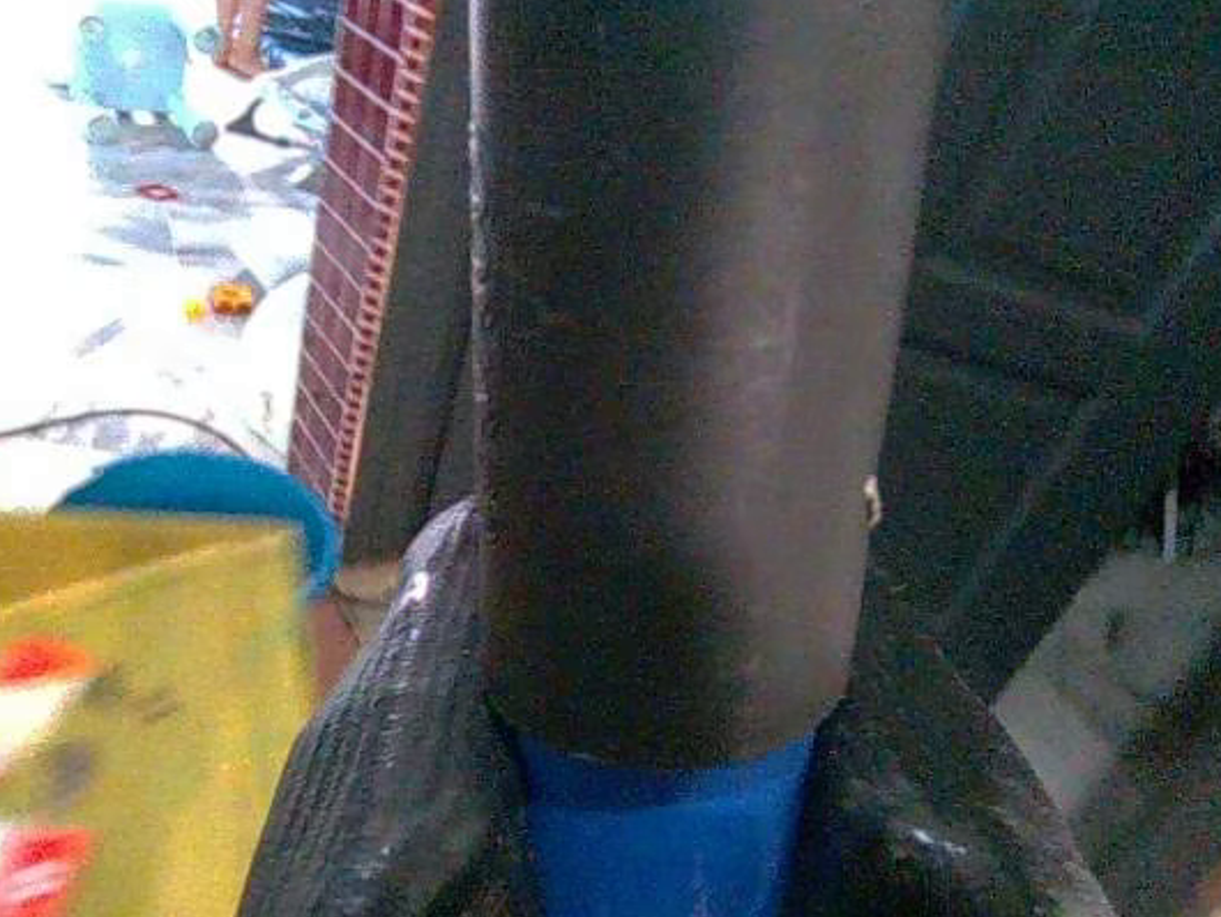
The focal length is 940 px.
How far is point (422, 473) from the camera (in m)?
1.169
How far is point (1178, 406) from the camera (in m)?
0.969
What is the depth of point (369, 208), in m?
0.954
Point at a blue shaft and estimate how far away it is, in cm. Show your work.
Pixel: (666, 869)
Endpoints: (540, 881), (789, 881)
Span in the image = 789 - 540 = 249 px
True span ≈ 1.7 cm
Distance = focal length · true span / span in the image = 940 · 1.7 / 249 = 6.4 cm
